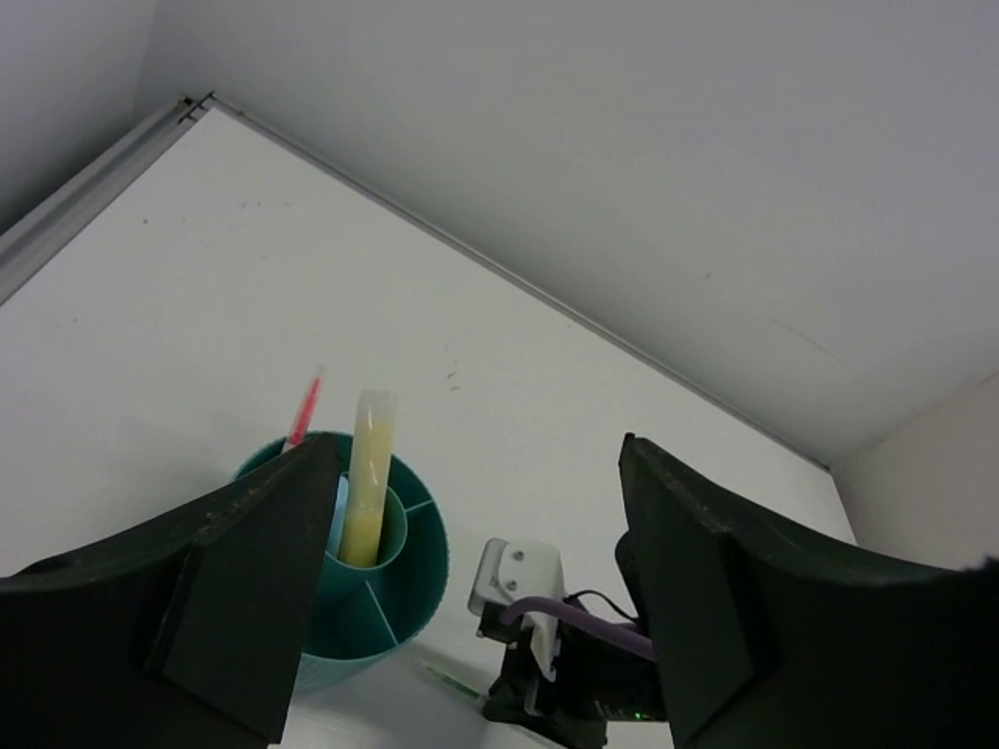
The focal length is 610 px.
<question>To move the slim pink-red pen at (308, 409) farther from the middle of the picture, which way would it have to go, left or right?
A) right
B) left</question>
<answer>B</answer>
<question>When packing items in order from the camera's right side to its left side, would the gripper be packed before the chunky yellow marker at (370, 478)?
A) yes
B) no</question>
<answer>A</answer>
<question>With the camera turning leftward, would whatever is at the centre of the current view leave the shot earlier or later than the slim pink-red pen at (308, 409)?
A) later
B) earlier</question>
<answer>B</answer>
